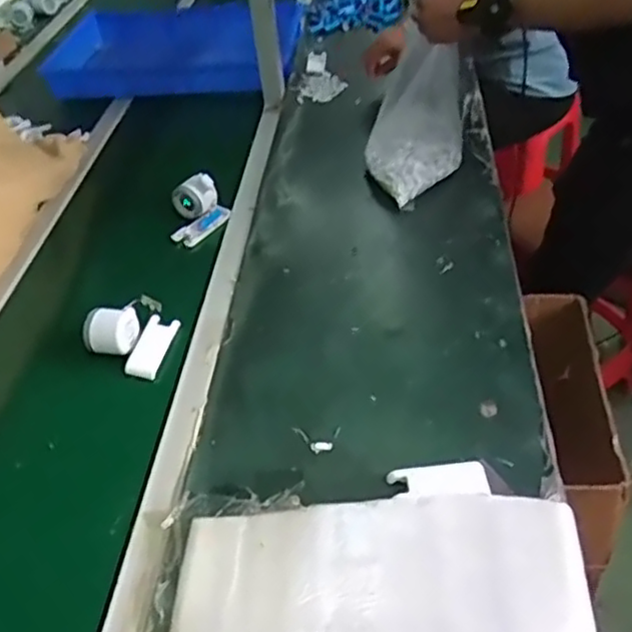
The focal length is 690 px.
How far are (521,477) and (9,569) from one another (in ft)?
1.788

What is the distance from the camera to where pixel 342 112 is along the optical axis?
4.458 ft

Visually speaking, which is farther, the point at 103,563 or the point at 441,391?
the point at 441,391

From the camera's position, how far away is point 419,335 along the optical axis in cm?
91.5

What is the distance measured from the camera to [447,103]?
1099 millimetres

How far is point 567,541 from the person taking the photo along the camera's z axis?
0.676m

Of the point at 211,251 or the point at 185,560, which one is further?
the point at 211,251

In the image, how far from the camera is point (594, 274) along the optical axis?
1508mm

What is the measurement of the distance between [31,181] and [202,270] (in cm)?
35.4

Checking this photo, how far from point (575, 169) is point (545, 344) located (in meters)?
0.319

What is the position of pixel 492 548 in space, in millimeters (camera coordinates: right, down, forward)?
(170, 224, 665)

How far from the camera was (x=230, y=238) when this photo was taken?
1.070 m

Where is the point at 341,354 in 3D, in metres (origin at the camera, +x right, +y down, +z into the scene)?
(0.032, 0.049, 0.885)

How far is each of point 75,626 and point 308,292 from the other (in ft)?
1.632

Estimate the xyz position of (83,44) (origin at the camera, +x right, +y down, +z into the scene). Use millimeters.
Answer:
(-544, -636, 1614)

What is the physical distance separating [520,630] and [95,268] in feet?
2.547

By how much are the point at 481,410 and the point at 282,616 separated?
1.077 feet

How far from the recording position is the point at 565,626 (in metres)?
0.623

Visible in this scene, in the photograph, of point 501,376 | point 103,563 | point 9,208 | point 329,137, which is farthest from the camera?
point 329,137

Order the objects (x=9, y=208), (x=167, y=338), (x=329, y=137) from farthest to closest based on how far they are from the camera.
(x=329, y=137) > (x=9, y=208) > (x=167, y=338)

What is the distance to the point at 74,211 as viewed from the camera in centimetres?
120.6

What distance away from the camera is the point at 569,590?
2.112ft

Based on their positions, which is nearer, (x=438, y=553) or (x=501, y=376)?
(x=438, y=553)
